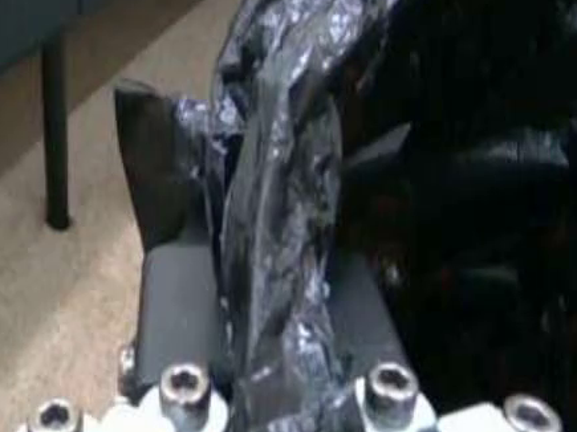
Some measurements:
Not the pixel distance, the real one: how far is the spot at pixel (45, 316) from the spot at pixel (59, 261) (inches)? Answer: Somewhere around 2.4 in.
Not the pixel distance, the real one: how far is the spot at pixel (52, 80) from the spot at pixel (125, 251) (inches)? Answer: Somewhere around 6.1 in.
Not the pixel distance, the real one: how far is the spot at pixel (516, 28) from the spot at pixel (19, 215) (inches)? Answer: Somewhere around 23.3 in.
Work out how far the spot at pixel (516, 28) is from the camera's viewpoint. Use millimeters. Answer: Estimated at 179 mm.
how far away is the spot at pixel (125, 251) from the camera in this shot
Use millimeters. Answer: It's roughly 673 mm from the lens.
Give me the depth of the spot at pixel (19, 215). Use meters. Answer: I'd say 0.658 m.
